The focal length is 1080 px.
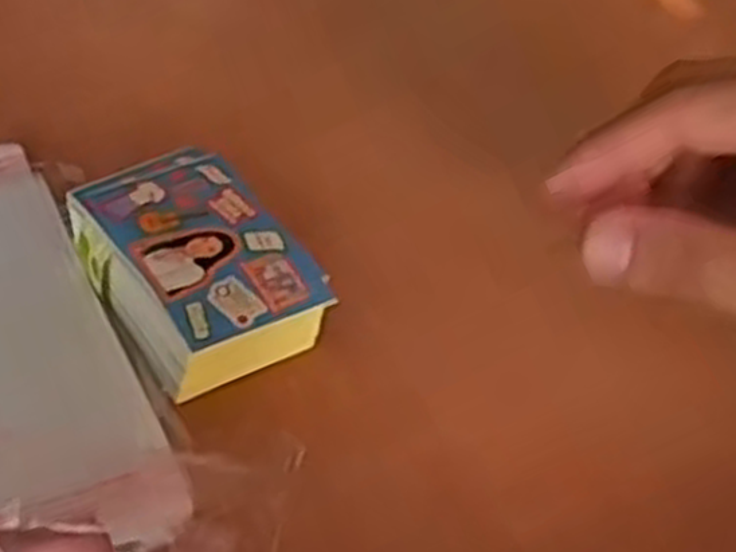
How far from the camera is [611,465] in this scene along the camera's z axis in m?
0.39

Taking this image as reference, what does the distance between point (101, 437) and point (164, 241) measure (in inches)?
3.12

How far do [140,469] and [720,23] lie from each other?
45.6 cm

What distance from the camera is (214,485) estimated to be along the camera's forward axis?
37.2cm

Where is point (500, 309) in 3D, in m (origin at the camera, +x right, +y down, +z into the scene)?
(0.052, 0.013, 0.449)

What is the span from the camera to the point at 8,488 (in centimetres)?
35.3

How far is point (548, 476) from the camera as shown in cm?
38.9

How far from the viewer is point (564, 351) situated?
426 mm

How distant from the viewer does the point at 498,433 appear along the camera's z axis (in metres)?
0.40

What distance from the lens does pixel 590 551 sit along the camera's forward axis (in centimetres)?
37.0

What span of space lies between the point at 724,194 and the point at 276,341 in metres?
0.17

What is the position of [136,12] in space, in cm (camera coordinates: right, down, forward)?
(-13.7, -15.5, 62.0)

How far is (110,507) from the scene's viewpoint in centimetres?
35.5

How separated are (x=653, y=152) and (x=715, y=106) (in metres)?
0.02

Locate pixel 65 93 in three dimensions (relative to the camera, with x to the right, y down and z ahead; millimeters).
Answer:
(-164, -99, 566)

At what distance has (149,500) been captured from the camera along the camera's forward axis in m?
0.36
